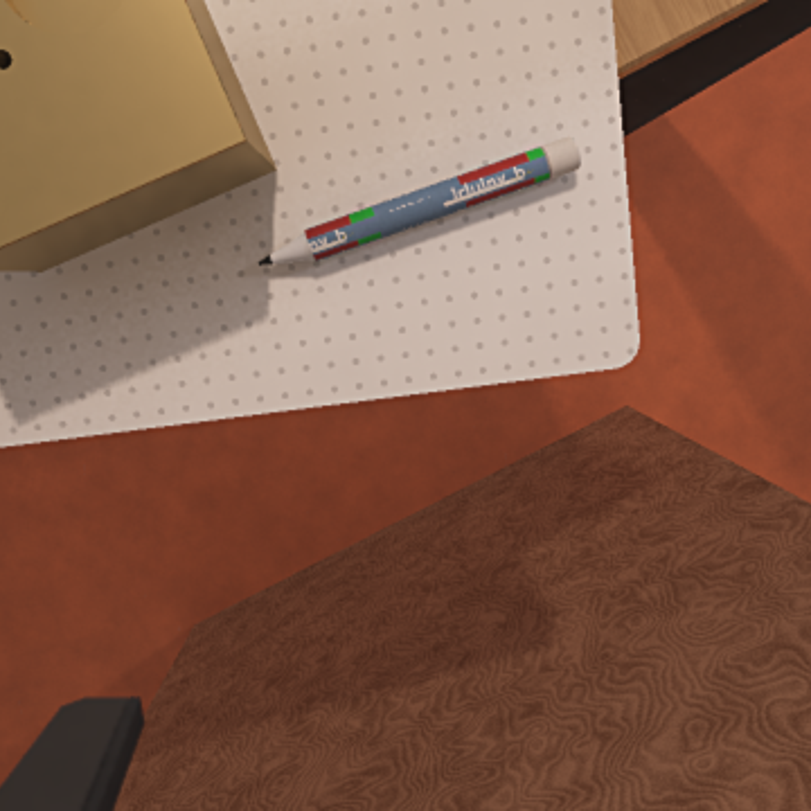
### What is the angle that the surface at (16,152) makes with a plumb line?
90°

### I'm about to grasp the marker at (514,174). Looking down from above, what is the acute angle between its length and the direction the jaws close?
20°

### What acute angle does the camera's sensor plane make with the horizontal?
9°

